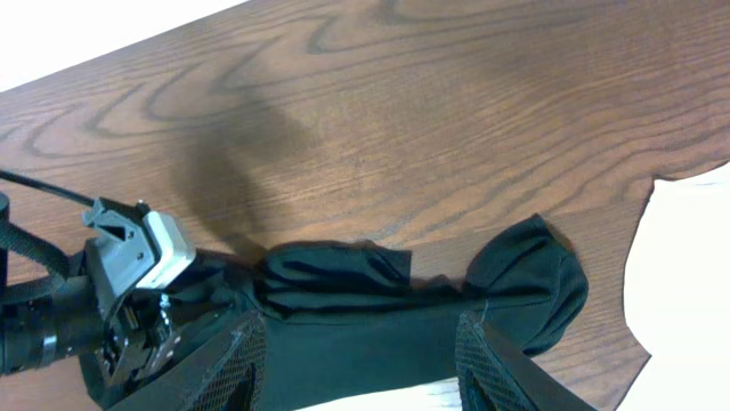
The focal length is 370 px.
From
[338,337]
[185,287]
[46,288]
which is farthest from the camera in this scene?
[338,337]

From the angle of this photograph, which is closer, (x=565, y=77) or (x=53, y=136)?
(x=565, y=77)

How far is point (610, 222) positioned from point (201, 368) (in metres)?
0.393

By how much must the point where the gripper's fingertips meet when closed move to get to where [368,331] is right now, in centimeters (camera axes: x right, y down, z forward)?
(0.7, 8.9, 26.3)

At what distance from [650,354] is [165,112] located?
1.966 feet

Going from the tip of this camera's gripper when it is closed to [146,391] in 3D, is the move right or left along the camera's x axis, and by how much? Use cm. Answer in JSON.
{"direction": "left", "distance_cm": 3.3}

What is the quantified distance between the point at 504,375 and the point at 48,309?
29.7 cm

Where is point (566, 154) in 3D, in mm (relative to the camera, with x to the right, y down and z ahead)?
(205, -49, 368)

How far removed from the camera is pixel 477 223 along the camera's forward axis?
0.380 m

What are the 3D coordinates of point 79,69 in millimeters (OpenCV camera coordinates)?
(-407, -194, 529)

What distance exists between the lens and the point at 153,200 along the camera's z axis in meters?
0.473

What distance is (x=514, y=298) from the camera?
344 millimetres

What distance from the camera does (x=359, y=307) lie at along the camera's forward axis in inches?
14.43

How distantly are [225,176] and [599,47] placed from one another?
435mm

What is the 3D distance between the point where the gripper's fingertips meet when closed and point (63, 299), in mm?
261

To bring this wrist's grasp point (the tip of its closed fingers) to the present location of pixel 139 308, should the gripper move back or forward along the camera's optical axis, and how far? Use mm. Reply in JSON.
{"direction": "forward", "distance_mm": 179}

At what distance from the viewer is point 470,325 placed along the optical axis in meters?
0.090

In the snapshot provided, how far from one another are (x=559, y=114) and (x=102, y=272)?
1.401ft

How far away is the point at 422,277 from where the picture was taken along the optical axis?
1.264ft

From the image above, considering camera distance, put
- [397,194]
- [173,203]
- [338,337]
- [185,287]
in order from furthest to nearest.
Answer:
1. [173,203]
2. [397,194]
3. [338,337]
4. [185,287]

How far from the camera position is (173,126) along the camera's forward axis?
479 mm

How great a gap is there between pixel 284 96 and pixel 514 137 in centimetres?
26.7

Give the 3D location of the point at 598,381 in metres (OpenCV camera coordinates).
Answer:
(0.219, 0.165, 0.339)

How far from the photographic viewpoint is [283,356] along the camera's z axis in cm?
37.4

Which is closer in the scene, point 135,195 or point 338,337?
point 338,337

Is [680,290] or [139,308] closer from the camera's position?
[139,308]

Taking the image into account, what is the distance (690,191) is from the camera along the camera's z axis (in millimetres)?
337
